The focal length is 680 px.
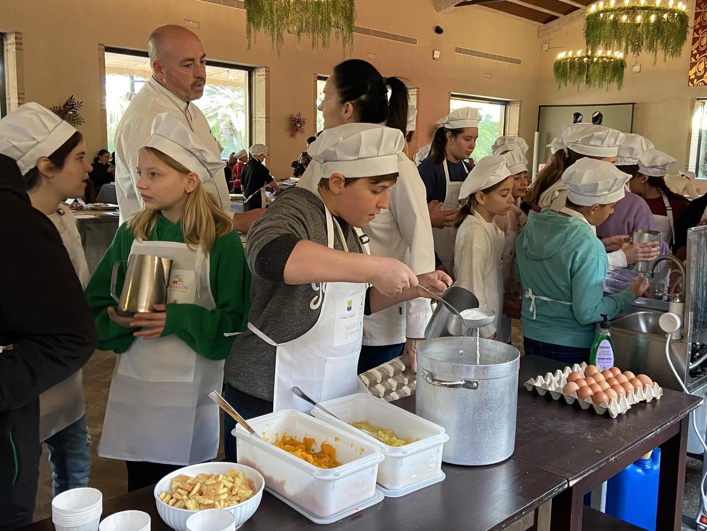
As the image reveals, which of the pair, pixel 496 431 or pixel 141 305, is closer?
pixel 496 431

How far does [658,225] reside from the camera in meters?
3.66

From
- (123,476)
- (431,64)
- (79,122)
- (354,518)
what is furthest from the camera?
(431,64)

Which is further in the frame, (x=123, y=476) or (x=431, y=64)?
(x=431, y=64)

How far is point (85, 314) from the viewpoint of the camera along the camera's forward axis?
4.21 feet

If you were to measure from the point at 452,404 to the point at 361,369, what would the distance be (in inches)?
41.5

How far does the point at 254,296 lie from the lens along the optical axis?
169 centimetres

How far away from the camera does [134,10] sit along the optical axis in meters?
8.27

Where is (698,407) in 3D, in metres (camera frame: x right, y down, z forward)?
(1.07, 0.44, 2.06)

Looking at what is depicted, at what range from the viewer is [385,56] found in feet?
36.6

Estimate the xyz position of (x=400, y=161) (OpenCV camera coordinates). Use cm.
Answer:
(15, -33, 220)

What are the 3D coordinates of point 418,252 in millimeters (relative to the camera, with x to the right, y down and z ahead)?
(218, -43, 2272)

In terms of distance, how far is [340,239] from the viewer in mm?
1657

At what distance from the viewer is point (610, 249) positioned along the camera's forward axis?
3.02m

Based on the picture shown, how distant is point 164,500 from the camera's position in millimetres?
1156

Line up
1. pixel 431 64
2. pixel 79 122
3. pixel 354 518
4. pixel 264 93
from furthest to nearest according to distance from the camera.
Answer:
pixel 431 64 > pixel 264 93 > pixel 79 122 > pixel 354 518

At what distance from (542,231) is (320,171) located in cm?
109

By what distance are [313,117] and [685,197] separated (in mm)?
6650

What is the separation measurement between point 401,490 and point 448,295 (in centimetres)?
53

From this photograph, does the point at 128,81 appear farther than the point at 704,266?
Yes

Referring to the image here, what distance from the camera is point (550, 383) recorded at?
186cm

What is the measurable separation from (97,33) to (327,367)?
7.61m

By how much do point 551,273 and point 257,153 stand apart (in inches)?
237
